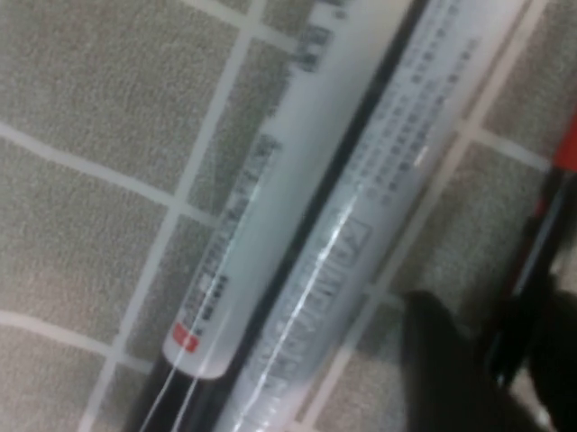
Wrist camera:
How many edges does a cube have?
12 edges
Say the depth of the pen near (532,261). Report lengths in mm.
122 millimeters.
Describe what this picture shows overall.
Two pale, pen-like objects with printed writing and black end sections lie side by side on a grey surface marked with a grid of light lines. A red and black object is partly in view on the right. Dark, blurry shapes, probably the gripper's fingers, show at the bottom right.
I'm checking: the spot at (351,346) further than 220 millimeters from the camera? (yes/no)
No.
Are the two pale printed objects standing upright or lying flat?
They are lying flat on the surface.
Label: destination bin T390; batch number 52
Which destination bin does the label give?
T390
i need the depth for the spot at (293,270)
Report lengths in mm.
116 millimeters.
Quick one: depth of the spot at (306,339)? Report lengths in mm.
119 millimeters.
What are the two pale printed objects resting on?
A grey surface with light grid lines
